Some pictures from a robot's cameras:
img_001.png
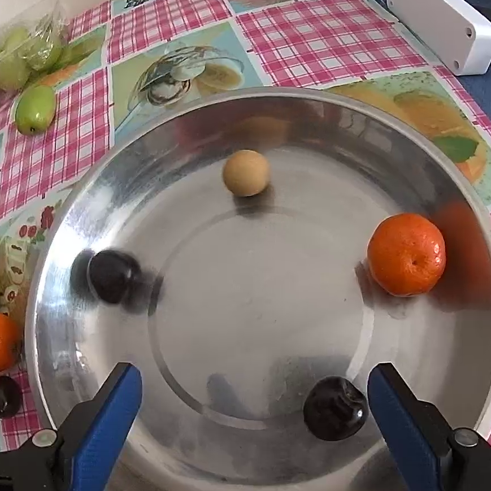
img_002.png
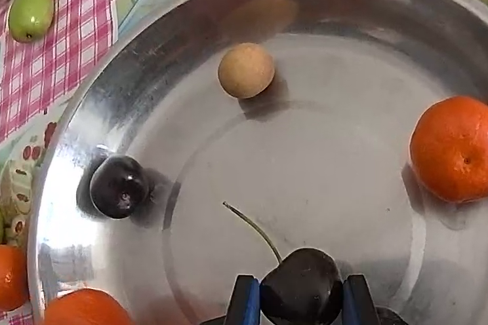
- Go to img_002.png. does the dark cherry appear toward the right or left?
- left
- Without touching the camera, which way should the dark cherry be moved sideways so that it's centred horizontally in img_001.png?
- left
